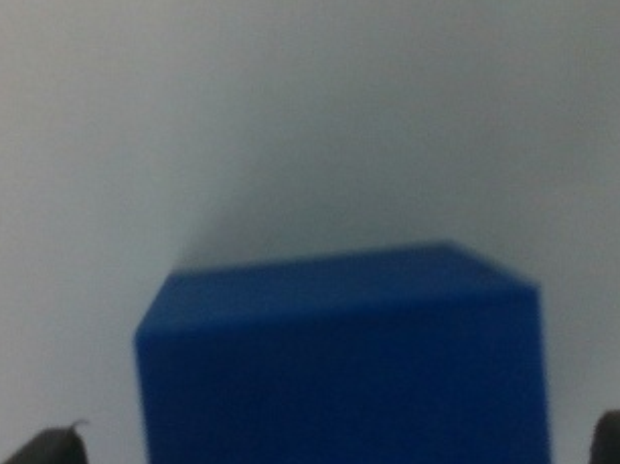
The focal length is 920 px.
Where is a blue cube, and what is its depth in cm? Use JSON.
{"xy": [343, 369], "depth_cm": 12.0}
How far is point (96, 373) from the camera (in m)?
0.163
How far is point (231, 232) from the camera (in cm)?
16.1
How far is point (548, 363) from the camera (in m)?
0.169
